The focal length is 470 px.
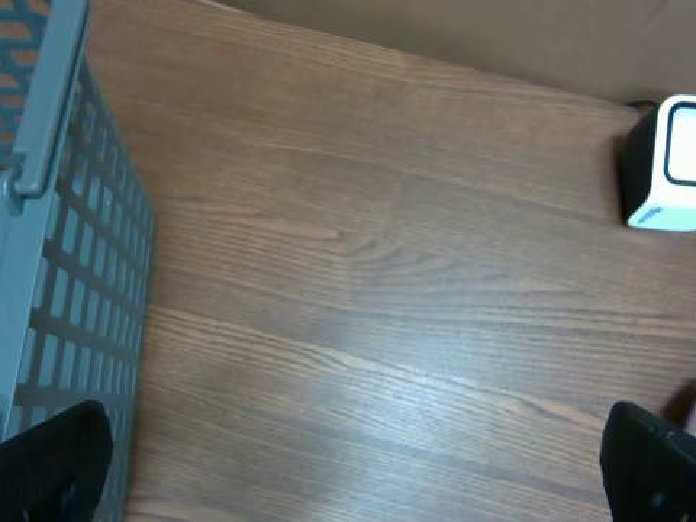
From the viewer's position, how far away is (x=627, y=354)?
1.575ft

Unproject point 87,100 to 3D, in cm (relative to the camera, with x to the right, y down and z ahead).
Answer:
(-16.2, -10.0, 29.2)

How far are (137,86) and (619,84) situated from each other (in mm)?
574

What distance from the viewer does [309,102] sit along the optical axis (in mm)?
555

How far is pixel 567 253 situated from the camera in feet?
1.681

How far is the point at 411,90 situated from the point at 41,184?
0.453 metres

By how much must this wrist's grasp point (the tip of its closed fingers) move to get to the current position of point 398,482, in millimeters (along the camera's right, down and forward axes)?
(47, 169, 336)

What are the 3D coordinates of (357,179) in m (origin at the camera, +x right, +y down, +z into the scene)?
(0.011, -0.091, 0.527)

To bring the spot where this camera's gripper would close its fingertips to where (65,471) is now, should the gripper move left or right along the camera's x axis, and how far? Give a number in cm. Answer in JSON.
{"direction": "left", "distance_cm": 4.8}

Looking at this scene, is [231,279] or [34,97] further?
[231,279]

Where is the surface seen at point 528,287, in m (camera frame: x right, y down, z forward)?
(0.191, 0.028, 0.498)

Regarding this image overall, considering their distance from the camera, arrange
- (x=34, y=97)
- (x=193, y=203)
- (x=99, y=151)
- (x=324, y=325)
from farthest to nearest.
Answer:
(x=193, y=203) → (x=324, y=325) → (x=99, y=151) → (x=34, y=97)

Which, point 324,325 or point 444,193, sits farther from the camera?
point 444,193

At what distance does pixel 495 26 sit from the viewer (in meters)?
0.533

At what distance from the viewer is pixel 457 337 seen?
0.476 meters

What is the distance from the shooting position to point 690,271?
514mm

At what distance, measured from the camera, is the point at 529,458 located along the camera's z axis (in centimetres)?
44.3

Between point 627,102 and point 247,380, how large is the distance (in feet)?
1.828

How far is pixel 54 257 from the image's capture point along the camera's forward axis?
246mm

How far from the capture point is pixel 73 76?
0.233 m

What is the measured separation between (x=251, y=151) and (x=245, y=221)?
0.085 m

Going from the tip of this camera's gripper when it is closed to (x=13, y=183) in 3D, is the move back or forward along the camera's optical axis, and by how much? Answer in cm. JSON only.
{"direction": "forward", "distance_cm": 10.9}

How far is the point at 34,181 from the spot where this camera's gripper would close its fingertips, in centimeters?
18.7

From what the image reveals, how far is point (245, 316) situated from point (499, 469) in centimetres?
28.3

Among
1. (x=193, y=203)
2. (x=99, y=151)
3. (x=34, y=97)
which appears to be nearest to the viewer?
(x=34, y=97)

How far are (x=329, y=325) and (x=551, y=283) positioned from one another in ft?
0.789

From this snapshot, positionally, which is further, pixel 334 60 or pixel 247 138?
pixel 334 60
